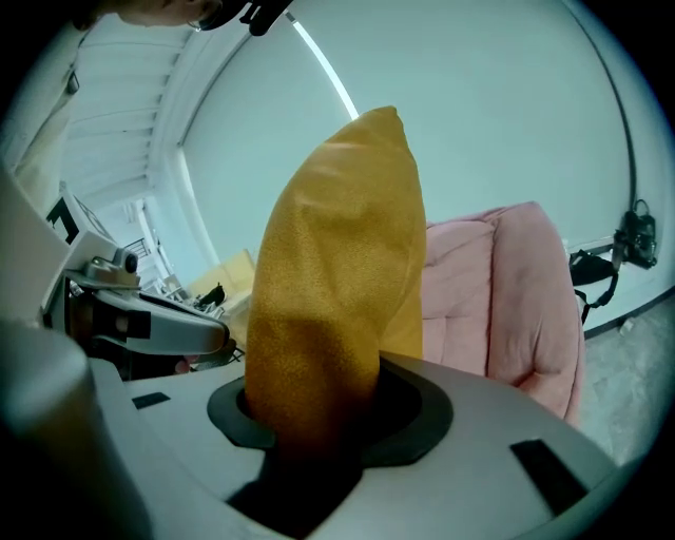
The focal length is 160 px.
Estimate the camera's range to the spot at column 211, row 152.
Depth: 92.7 cm.

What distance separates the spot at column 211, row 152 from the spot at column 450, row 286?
The distance is about 173.7 cm.

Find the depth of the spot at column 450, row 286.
Maybe 31.9 cm.

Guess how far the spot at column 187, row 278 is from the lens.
I'd estimate 162.1 cm.

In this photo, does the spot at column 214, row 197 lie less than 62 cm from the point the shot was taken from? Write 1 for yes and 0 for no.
0

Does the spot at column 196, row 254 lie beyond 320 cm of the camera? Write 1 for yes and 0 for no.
0

